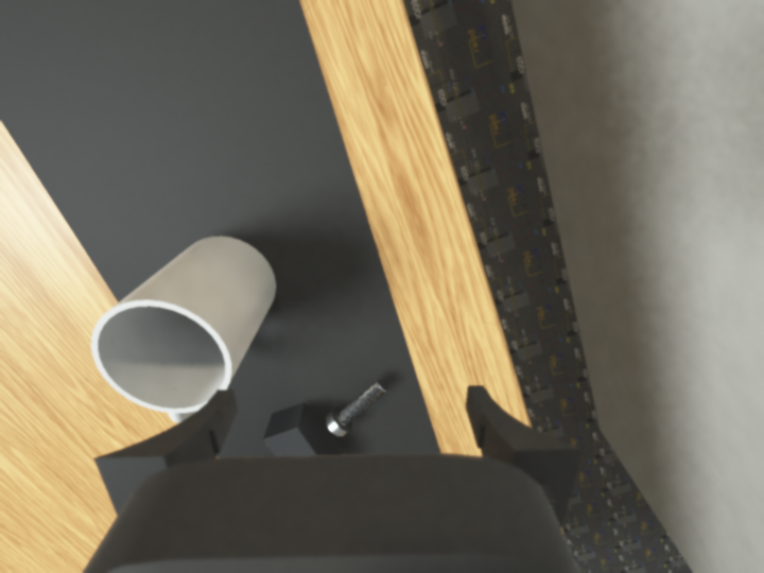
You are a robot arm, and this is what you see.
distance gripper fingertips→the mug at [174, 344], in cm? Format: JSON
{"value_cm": 17.0}

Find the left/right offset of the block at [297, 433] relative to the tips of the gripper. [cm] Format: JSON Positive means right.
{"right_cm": -5.4}

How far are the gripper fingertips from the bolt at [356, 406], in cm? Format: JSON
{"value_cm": 18.6}

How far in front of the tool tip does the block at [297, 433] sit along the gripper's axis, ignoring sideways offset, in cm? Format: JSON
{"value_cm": 12.4}

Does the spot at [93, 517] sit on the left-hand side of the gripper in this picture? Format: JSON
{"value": true}

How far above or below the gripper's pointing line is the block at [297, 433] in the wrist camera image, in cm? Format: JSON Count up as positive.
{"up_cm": -13.9}

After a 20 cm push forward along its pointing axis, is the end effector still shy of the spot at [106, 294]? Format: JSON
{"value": false}

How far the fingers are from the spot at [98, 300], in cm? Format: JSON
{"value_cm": 26.0}

